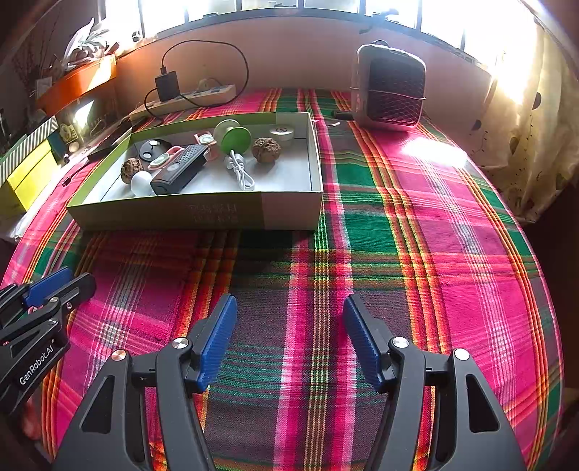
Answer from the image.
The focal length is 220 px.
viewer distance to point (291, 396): 0.09 m
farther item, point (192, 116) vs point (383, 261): point (192, 116)
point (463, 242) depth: 0.15 m
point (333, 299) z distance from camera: 0.13 m
